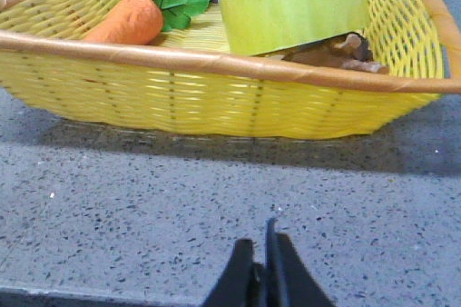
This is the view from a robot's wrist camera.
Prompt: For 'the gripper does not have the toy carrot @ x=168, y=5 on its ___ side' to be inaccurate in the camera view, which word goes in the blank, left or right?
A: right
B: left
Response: B: left

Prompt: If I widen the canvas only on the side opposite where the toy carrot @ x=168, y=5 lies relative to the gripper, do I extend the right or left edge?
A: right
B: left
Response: A: right

